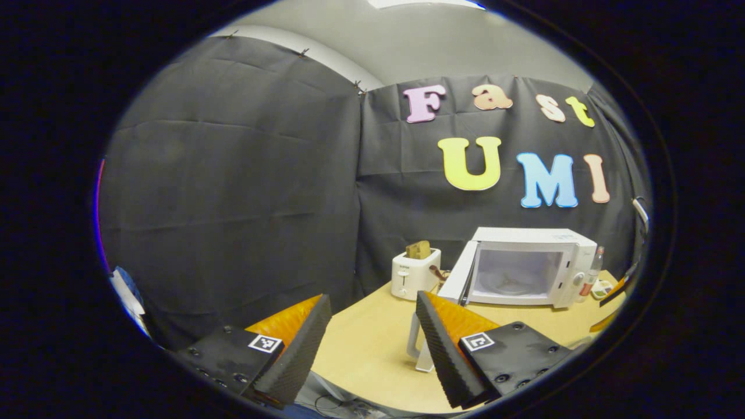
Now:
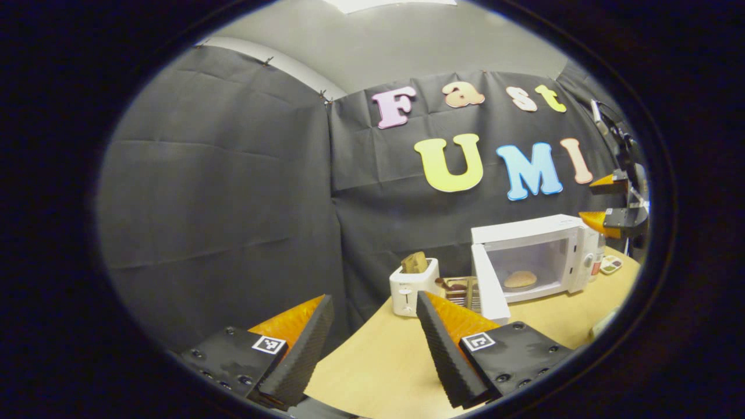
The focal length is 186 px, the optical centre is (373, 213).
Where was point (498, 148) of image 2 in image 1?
[519, 154]
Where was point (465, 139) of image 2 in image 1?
[488, 141]
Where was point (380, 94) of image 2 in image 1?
[411, 90]
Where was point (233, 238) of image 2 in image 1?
[262, 210]
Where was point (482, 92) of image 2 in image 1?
[511, 97]
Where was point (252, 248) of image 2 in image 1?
[278, 219]
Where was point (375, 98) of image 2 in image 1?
[406, 93]
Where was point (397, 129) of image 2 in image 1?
[424, 124]
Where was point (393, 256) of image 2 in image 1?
[403, 242]
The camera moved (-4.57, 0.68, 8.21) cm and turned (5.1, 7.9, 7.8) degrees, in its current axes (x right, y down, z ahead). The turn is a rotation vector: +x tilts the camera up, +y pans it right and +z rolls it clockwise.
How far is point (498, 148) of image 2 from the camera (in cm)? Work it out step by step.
Same point in image 1: (519, 154)
Lens distortion: too large to triangulate
Depth by eye ≈ 76.6 cm
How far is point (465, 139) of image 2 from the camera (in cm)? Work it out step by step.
Same point in image 1: (488, 141)
Lens distortion: too large to triangulate
Depth by eye ≈ 83.6 cm
